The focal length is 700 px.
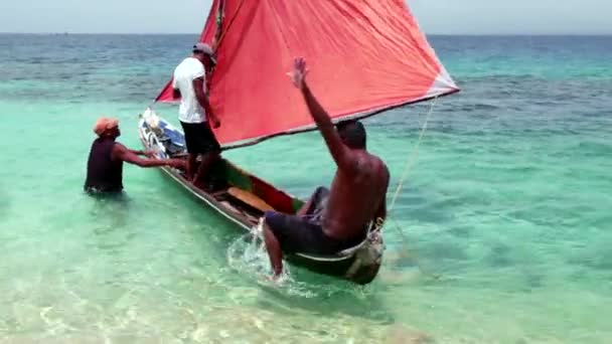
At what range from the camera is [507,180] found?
12.7m

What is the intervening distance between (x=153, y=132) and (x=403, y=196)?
4538 millimetres

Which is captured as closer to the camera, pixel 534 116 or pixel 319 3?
pixel 319 3

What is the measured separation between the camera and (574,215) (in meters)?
10.3

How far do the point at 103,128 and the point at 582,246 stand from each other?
20.9 feet

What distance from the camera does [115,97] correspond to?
27203mm

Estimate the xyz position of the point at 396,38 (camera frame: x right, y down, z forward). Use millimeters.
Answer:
(860, -1273, 6648)

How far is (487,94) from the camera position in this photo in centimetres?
2912

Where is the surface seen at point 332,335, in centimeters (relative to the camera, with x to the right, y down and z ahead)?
(23, 144, 612)

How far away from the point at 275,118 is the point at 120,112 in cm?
1621

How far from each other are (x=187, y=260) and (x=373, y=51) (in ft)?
10.5

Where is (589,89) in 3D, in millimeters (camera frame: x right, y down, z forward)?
(12614, -3697, 31016)

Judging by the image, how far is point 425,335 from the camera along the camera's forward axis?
6.22 meters

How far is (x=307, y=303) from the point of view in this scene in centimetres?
675

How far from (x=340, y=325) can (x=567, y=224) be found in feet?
16.1

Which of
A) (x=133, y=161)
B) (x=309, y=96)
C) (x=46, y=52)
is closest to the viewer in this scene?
(x=309, y=96)

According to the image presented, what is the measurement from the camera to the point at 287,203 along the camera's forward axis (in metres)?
8.58

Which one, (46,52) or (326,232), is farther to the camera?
(46,52)

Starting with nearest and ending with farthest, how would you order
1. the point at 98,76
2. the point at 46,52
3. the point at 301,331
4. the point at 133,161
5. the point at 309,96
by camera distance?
the point at 309,96, the point at 301,331, the point at 133,161, the point at 98,76, the point at 46,52

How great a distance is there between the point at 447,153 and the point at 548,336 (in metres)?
9.36

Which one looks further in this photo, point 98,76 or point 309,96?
point 98,76

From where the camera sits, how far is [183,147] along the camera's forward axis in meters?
11.9

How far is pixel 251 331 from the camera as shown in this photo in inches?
243
